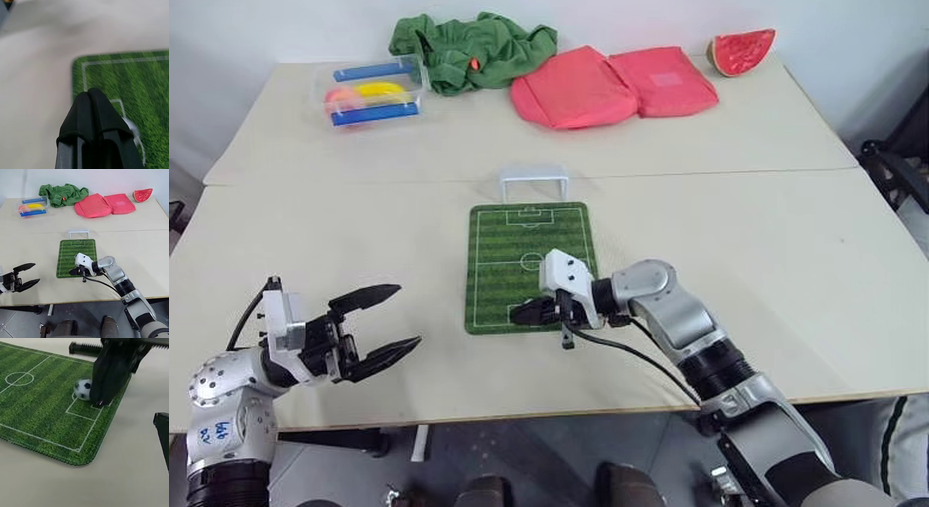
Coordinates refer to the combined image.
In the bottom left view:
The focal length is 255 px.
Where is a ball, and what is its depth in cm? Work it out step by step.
Pixel: (82, 389)
Endpoints: (80, 399), (83, 379)
Size in the image = sqrt((83 - 80)^2 + (399 - 379)^2) = 20 px
Real size: about 2.2 cm
Distance = focal length * real size / size in the image = 255 * 2.2 / 20 = 28.1 cm
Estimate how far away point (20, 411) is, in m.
0.241
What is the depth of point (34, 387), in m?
0.281
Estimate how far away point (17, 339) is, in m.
0.428
